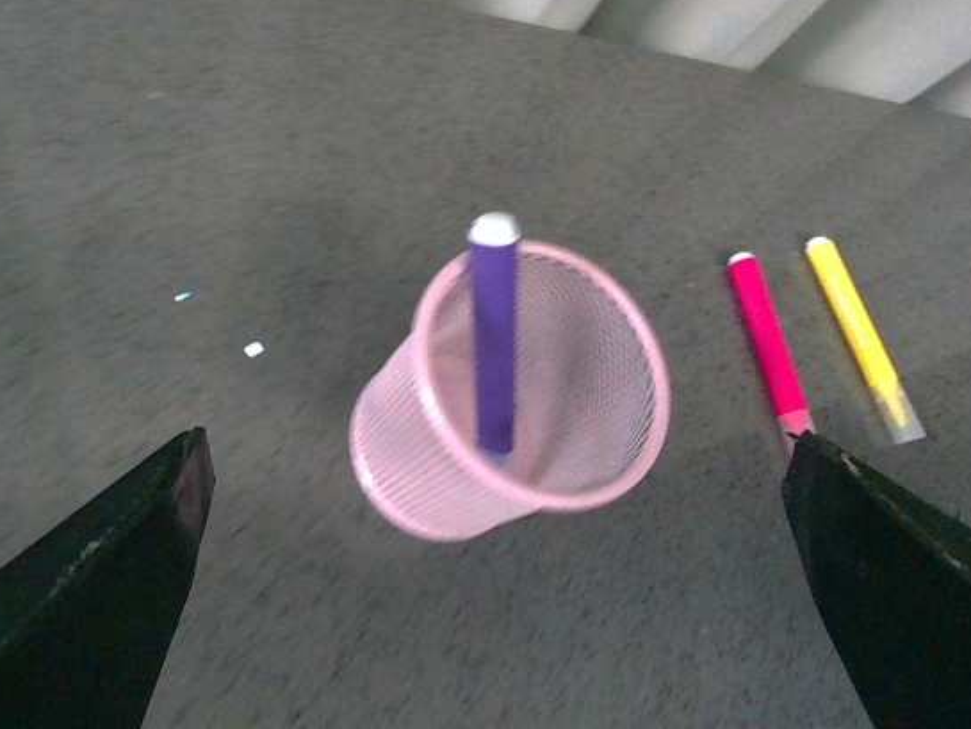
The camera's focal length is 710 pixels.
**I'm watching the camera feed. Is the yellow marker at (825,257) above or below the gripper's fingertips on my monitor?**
above

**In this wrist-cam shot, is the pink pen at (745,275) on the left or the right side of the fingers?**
right

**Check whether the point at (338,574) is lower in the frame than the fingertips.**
yes

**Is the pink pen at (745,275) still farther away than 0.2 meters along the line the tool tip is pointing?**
yes

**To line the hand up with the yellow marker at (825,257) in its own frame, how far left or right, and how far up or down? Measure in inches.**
9.5 inches to the right and 4.8 inches down

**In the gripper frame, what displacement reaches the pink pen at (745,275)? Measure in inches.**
7.0 inches to the right, 4.7 inches down and 11.4 inches forward

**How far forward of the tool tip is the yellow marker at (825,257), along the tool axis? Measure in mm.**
322 millimeters

